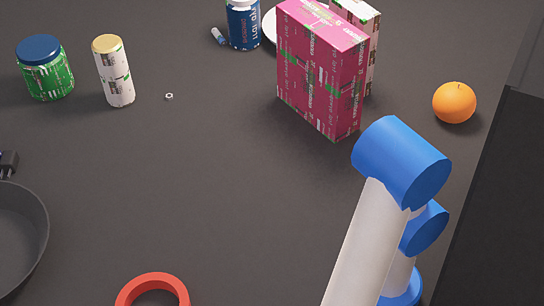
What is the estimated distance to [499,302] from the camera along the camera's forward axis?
72.6 cm

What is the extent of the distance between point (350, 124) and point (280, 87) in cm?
15.4

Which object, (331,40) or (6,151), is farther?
(6,151)

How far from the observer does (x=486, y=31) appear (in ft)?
4.168

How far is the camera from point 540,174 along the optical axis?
56.7 centimetres

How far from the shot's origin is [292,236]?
94.1 cm

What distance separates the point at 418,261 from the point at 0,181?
2.148 feet

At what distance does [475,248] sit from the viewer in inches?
26.77

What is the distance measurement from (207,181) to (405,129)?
0.462 metres

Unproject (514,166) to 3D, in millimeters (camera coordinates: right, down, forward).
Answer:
(226, 12, 574)

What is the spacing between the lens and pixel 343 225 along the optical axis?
3.124ft

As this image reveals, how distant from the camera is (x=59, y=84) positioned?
3.724ft

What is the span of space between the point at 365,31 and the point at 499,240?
48.1 centimetres

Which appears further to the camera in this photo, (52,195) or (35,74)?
(35,74)

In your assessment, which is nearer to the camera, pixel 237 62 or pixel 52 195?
pixel 52 195

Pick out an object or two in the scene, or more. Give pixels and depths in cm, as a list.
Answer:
- jar (44, 67): 109.6 cm
- battery (218, 36): 125.7 cm
- charger (8, 163): 101.9 cm
- box (321, 66): 98.2 cm

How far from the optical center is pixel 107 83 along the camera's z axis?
1094mm

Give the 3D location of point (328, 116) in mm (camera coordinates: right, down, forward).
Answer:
(96, -62, 1038)
